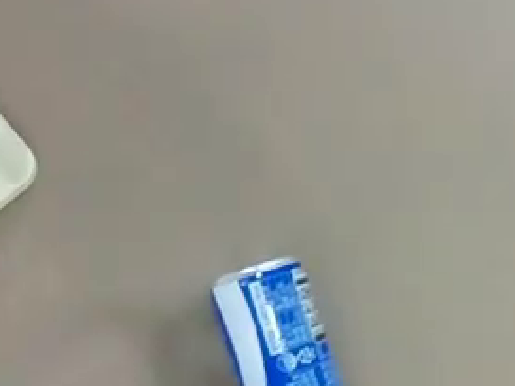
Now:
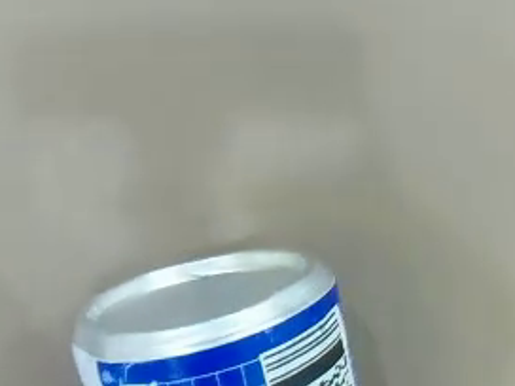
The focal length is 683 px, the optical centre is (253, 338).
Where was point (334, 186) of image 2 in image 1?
[289, 236]
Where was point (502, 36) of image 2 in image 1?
[352, 172]
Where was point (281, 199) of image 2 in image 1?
[269, 242]
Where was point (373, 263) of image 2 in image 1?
[309, 266]
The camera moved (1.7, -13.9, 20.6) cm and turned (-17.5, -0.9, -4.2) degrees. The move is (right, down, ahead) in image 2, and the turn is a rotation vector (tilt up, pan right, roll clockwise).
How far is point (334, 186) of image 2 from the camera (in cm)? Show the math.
Same point in image 1: (289, 236)
Lens distortion: small
Without the rotation = (289, 236) rotated by (17.5, 0.9, 4.2) degrees = (320, 9)
Parallax in y = 9 - 186 = -177 px
Pixels from centre = 9 - 338 = -329 px
Depth = (focal length * move down - pixels from centre * move ahead) / parallax = (683 * (-13.9) - (-329) * 20.6) / (-177) = (-9493.7 - (-6777.4)) / (-177) = -2716.3 / (-177) = 15.3 cm
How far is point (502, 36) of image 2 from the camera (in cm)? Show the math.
Same point in image 1: (352, 172)
Lens distortion: too large to triangulate
Depth by eye ~ 14.6 cm
